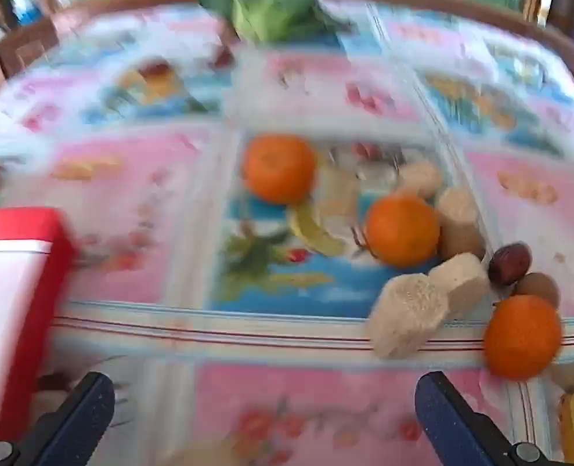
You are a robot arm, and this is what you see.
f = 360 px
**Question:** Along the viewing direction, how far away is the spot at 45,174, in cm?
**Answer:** Along the camera's viewing axis, the spot at 45,174 is 20.1 cm out.

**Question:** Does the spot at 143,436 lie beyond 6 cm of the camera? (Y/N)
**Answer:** Y

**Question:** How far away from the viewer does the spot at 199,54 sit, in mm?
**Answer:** Along the camera's viewing axis, the spot at 199,54 is 338 mm out.

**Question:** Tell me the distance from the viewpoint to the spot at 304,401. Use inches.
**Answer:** The camera is separated from the spot at 304,401 by 4.5 in.

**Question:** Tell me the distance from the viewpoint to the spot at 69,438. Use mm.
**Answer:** In camera coordinates, the spot at 69,438 has a depth of 65 mm.

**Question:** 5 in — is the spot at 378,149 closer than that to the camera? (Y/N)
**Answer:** N

